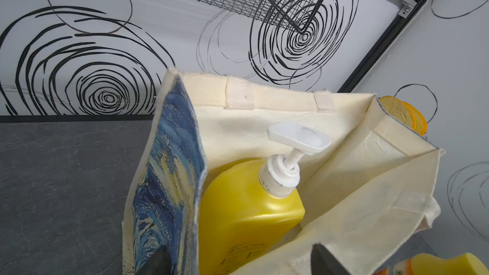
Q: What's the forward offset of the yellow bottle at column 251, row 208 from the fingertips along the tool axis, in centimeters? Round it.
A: Approximately 8 centimeters.
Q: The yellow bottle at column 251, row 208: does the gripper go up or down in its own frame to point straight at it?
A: Down.
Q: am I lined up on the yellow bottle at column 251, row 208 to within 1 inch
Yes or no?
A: No.
